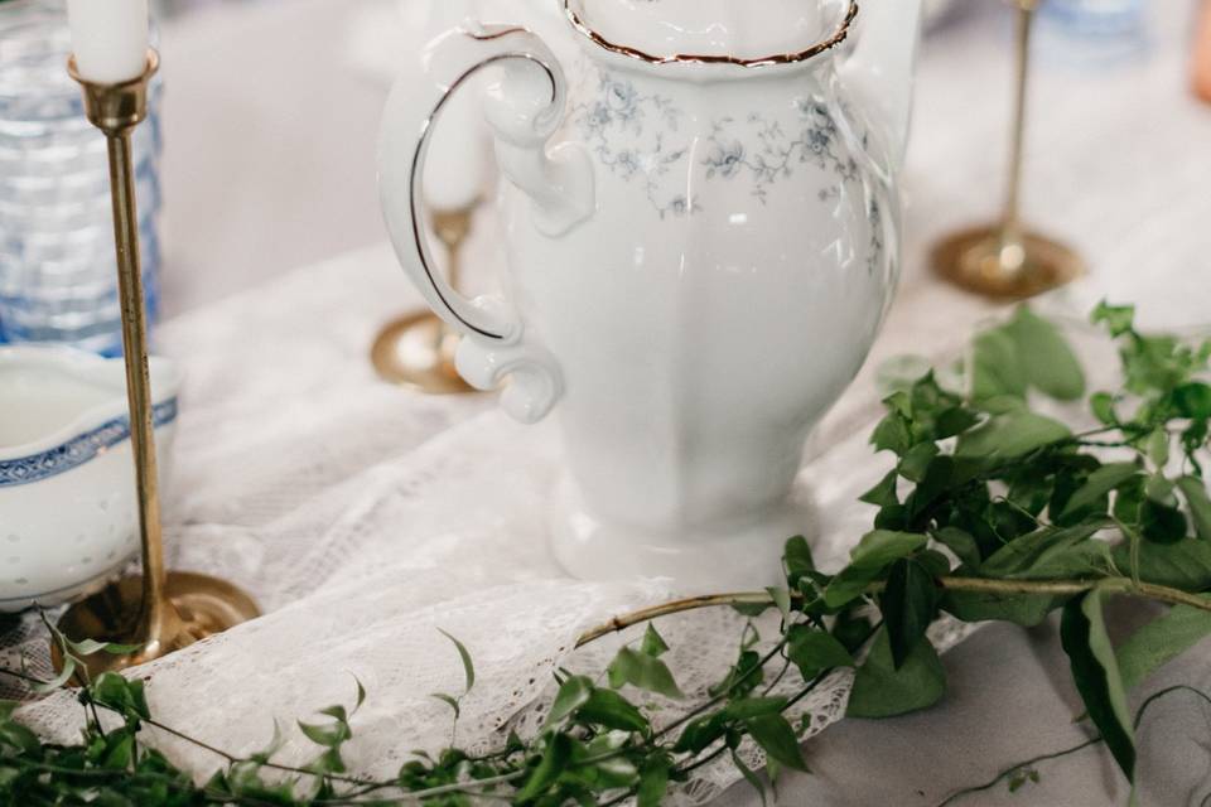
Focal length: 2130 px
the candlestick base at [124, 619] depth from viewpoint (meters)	0.75
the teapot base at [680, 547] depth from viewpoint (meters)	0.77
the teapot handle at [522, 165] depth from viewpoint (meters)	0.68
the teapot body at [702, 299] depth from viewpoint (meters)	0.69
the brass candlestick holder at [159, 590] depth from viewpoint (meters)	0.73
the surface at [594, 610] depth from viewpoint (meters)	0.71
